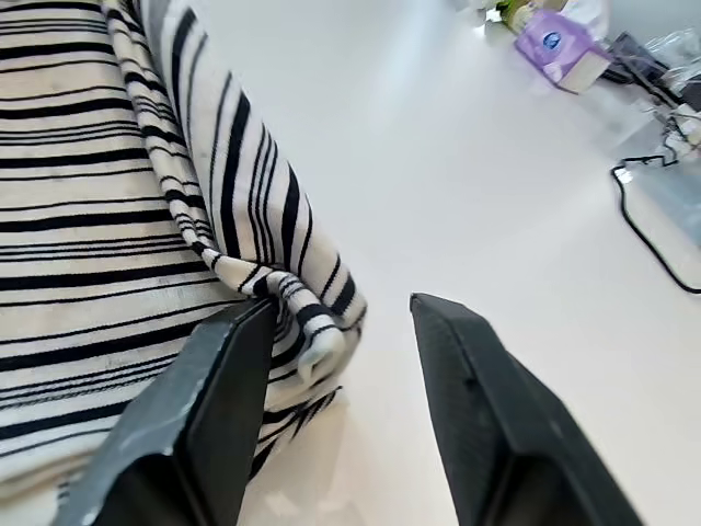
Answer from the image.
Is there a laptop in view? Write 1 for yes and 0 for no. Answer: 0
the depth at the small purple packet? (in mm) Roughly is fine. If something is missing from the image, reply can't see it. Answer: 553 millimeters
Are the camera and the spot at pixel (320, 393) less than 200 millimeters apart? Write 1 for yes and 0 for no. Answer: 1
